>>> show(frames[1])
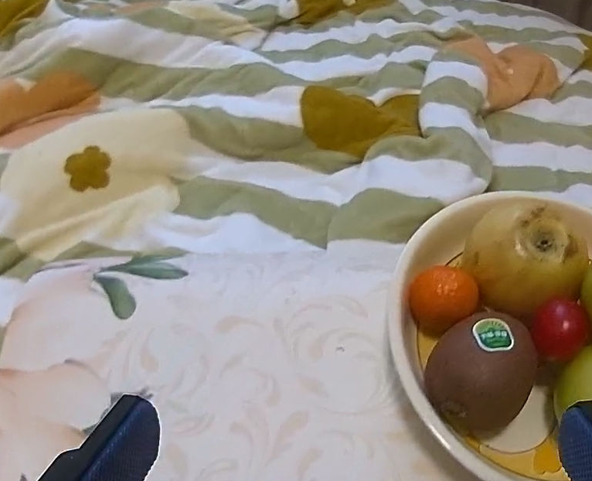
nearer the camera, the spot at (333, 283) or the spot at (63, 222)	the spot at (333, 283)
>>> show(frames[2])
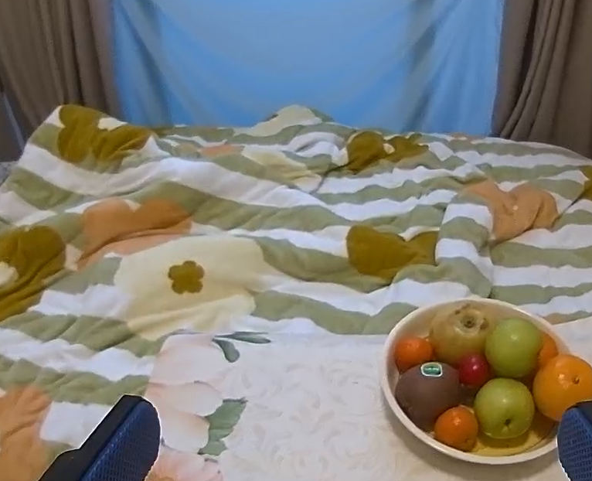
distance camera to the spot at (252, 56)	1523 mm
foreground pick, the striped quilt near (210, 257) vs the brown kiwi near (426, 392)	the brown kiwi
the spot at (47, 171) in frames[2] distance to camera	1053 mm
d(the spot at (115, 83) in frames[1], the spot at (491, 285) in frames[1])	704 mm
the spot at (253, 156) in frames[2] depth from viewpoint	1150 mm
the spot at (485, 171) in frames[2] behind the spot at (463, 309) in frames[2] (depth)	743 mm
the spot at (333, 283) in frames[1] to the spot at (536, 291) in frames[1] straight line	119 mm
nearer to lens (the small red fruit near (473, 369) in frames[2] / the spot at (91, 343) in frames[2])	the small red fruit near (473, 369) in frames[2]
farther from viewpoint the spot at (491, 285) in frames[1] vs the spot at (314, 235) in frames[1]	the spot at (314, 235) in frames[1]
